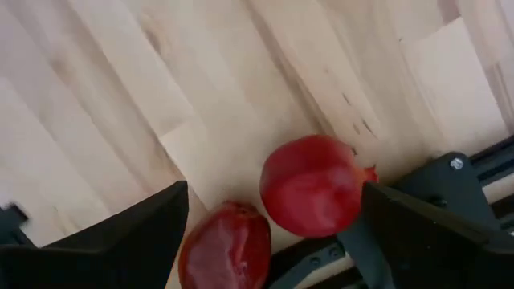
- left/right distance from the fingertips to the red round fruit seen at [316, 186]
In mm, please.
- My estimate is 29mm right.
